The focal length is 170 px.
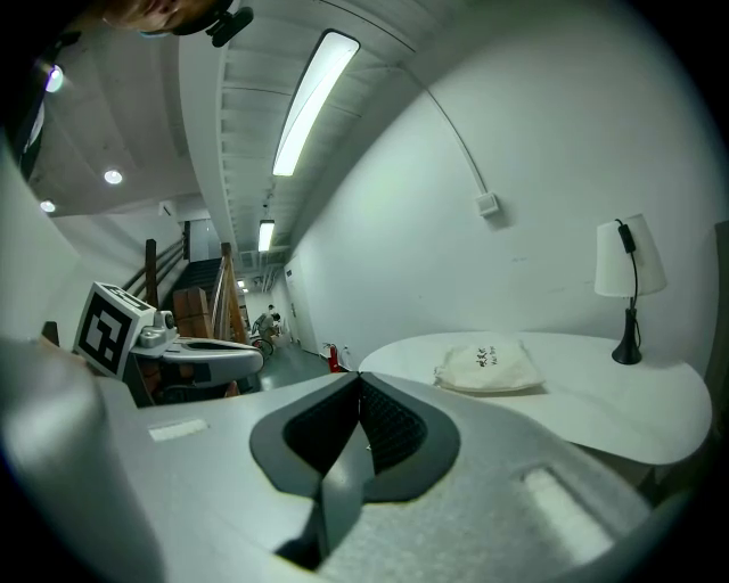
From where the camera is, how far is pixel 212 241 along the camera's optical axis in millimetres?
3349

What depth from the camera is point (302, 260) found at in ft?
9.69

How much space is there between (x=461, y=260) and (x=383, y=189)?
74.8cm

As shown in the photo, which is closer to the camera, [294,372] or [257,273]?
[294,372]

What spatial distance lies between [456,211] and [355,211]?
35.75 inches

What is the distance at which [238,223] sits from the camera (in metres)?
2.38

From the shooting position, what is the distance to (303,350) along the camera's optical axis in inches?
151.43

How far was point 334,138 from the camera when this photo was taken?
1373mm

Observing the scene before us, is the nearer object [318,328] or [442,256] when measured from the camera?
[442,256]

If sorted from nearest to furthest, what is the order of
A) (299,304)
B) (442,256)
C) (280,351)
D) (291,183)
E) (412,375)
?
(412,375) < (442,256) < (291,183) < (299,304) < (280,351)

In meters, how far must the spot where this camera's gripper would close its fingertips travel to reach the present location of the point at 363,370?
0.67

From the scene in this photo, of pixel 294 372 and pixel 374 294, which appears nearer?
pixel 374 294

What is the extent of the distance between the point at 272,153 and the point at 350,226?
1.11m

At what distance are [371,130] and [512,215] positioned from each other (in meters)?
1.21

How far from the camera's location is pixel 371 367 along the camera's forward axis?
0.72 m

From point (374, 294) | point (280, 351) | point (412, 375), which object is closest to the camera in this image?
point (412, 375)

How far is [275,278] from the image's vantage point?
4526 millimetres

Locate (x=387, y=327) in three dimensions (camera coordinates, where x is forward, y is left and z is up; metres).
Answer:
(1.359, -0.198, -0.318)

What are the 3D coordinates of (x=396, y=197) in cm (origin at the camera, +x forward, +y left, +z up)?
(105.1, -22.3, 59.7)

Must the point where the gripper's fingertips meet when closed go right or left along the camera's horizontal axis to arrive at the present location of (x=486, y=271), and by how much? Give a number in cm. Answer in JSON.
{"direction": "right", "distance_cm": 58.1}

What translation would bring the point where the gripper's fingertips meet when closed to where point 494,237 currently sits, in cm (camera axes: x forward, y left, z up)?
(53.3, -59.0, 27.7)

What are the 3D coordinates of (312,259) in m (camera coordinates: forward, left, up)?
(2.492, 0.752, 0.431)

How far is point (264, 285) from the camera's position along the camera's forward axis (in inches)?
169.96

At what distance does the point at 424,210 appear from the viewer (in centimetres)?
91.0

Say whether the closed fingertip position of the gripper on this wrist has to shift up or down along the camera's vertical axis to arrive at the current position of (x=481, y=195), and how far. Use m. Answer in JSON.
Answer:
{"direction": "up", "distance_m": 0.477}

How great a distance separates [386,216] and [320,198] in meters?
1.24

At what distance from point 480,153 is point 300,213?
9.038 ft
